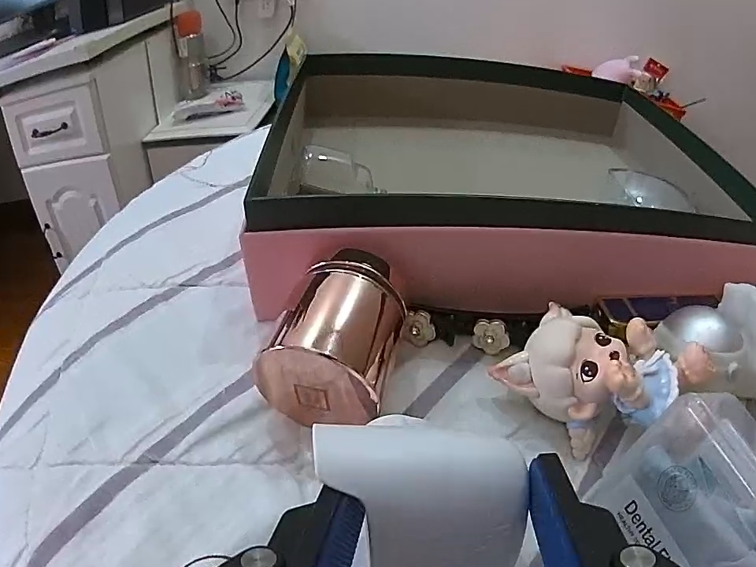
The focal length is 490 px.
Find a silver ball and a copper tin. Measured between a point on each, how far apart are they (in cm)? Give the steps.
Silver ball: at (698, 331), depth ≈ 18.0 cm
Copper tin: at (336, 342), depth ≈ 15.0 cm
Gap in the image plane ≈ 13.9 cm
Depth gap = 18.0 − 15.0 = 3.0 cm
Straight-line distance = √(gap in the image plane² + depth gap²) = √(13.9² + 3.0²) = 14.2 cm
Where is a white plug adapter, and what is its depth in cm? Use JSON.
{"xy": [422, 453], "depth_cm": 10.7}
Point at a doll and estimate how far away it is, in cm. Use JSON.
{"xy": [579, 367], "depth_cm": 16.7}
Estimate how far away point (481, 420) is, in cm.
17.8
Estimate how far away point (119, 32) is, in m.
0.715
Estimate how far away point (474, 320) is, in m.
0.204
